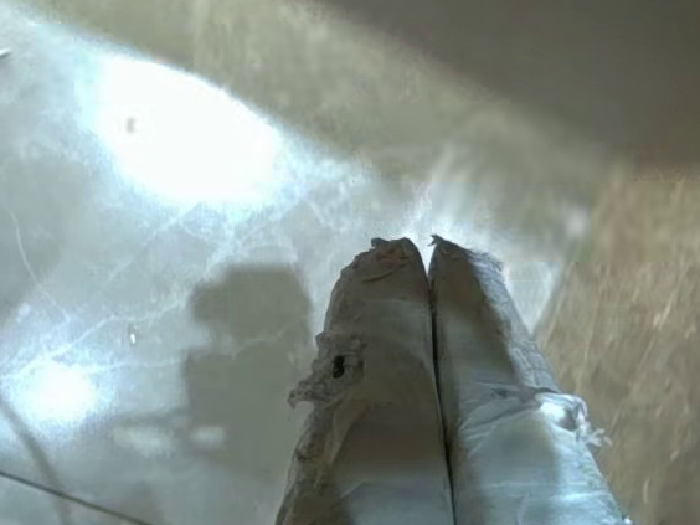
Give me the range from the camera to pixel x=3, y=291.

20.0 in.

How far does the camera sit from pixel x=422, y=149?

21.5 in.

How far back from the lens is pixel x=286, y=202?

21.0 in.

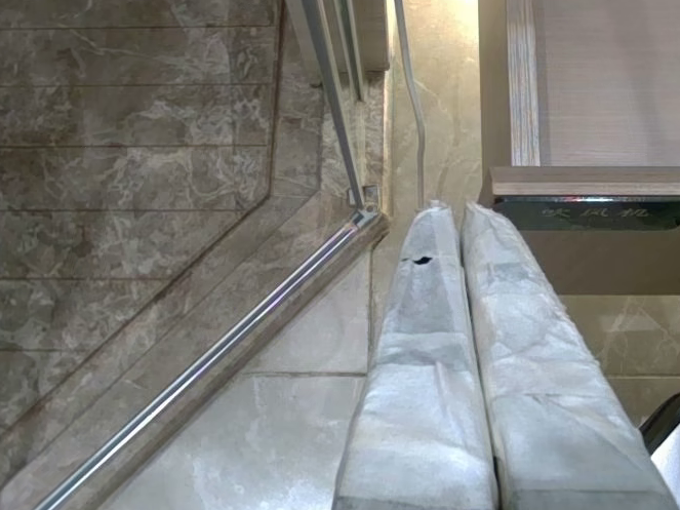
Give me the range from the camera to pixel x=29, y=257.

29.1 in.

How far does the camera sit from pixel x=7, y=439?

27.1 in.

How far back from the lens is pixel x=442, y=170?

29.9 in.

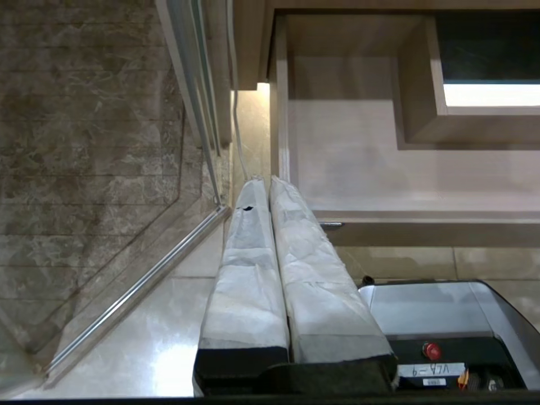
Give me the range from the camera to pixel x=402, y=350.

25.3 in.

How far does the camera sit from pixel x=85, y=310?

30.7 in.

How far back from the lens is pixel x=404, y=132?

28.5 in.

